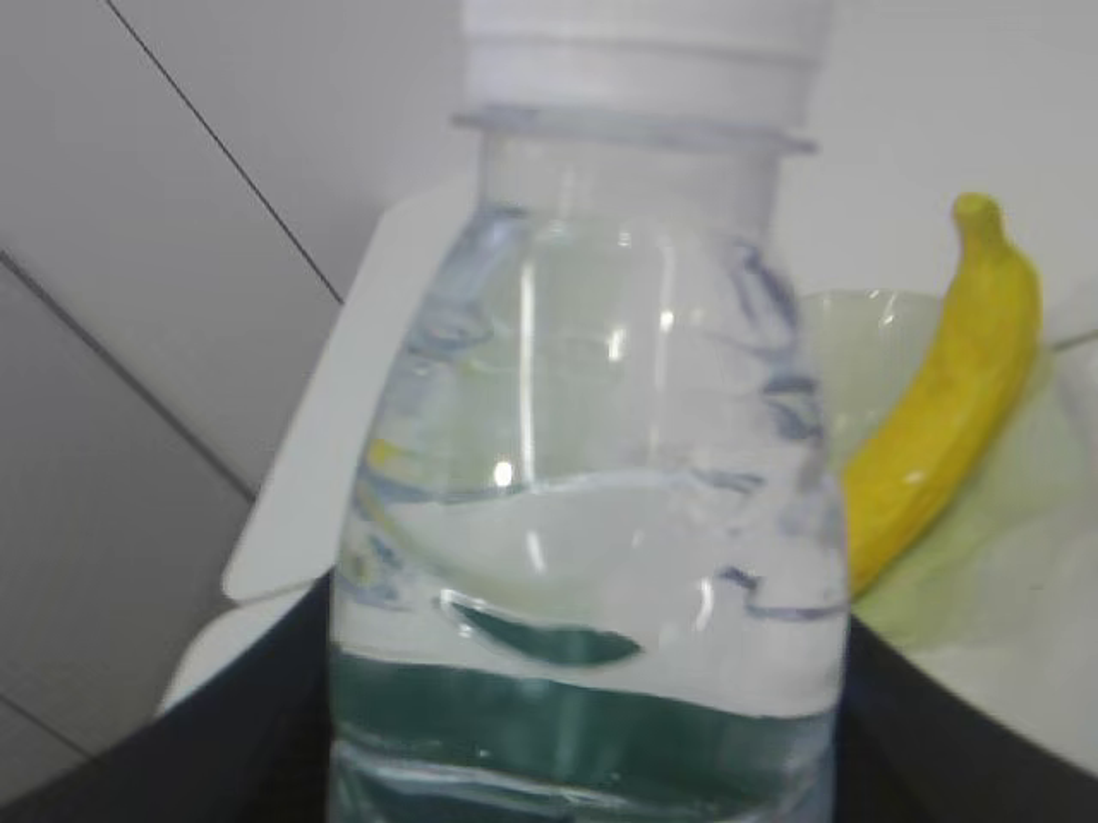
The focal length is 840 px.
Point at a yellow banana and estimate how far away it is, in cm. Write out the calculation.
Location: (904, 475)
Edge pixels: (868, 584), (1010, 244)
Size in pixels = √((1010 − 868)² + (584 − 244)²) = 368 px
Physical size ≈ 14.9 cm
Depth = focal length × physical size / size in pixels = 840 × 14.9 / 368 = 34.0 cm
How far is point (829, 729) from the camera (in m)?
0.08
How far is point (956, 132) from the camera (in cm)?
59.3
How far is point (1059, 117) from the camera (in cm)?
55.2
